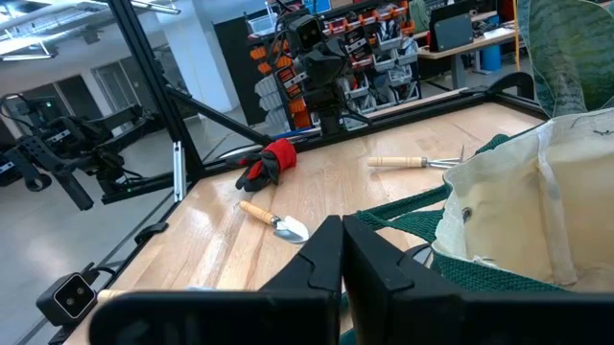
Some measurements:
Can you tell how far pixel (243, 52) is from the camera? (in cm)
The camera is 402.4 centimeters from pixel (243, 52).
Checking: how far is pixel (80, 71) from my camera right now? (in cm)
I'd say 454.8 centimeters.
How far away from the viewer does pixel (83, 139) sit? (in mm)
758 millimeters or so.
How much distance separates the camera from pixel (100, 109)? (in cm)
It's roughly 474.8 centimeters from the lens.
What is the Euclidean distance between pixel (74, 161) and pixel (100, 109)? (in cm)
It's about 493.8 centimeters.
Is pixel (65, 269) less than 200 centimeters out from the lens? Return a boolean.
false
